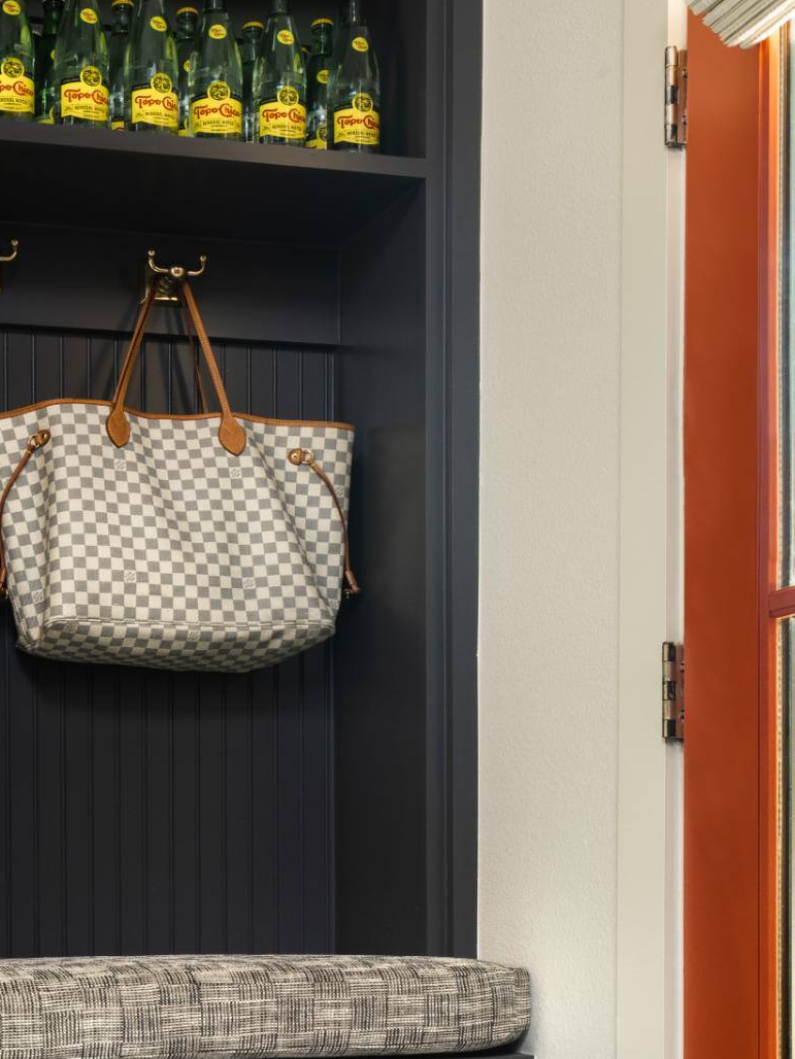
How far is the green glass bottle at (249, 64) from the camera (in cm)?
267.2
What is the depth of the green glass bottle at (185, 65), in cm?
260.7
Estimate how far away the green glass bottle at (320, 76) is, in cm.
263.7
